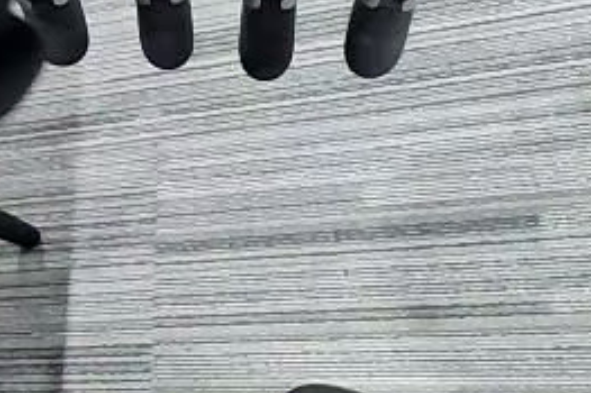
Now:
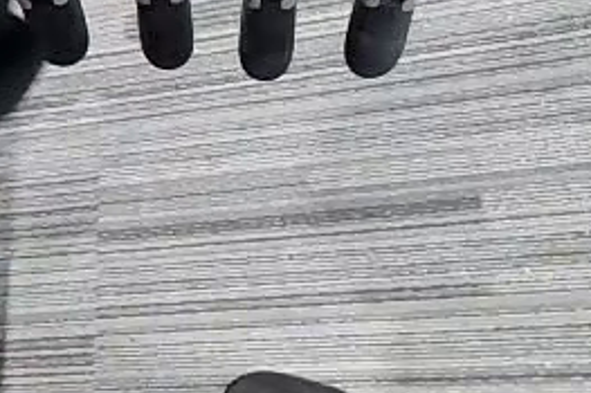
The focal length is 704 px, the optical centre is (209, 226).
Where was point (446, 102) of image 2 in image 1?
[504, 120]
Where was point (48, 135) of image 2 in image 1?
[108, 150]
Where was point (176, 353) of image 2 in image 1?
[231, 364]
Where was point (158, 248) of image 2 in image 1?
[213, 260]
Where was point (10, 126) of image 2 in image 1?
[71, 141]
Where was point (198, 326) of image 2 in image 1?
[253, 338]
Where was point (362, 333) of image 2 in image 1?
[417, 349]
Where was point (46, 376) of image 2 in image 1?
[103, 382]
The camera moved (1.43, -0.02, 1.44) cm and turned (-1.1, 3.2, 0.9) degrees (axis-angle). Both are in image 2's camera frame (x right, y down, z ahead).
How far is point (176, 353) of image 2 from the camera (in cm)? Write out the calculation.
In image 1: (231, 364)
Lens distortion: small
Corrected for the turn = (231, 364) rotated by (1.1, -3.2, -0.9) degrees = (194, 350)
Parallax in x = 194 − 176 = 18 px
Pixels from centre = 194 − 209 = -15 px
Depth = (focal length × move right − pixels from centre × move ahead) ÷ parallax = (704 × 1.43 − (-15) × 1.44) ÷ 18 = (1006.72 − (-21.6)) ÷ 18 = 1028.32 ÷ 18 = 57.1 cm
